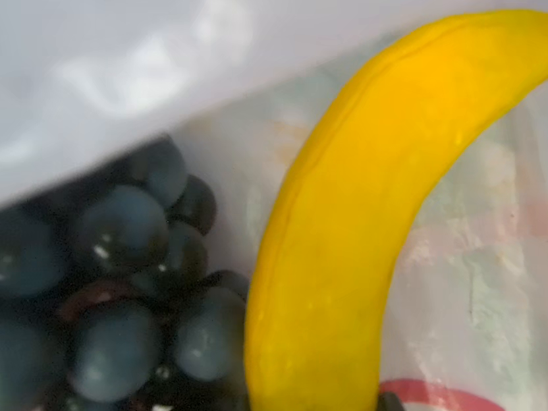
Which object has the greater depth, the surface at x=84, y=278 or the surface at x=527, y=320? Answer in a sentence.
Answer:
The surface at x=527, y=320 is the more distant one.
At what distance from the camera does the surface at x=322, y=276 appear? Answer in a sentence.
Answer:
The depth is 7.8 cm.
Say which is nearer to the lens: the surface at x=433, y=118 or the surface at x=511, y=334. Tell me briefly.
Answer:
the surface at x=433, y=118
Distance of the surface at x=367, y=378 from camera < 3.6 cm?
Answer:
no
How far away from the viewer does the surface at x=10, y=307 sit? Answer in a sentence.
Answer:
The surface at x=10, y=307 sits about 8.8 cm away.
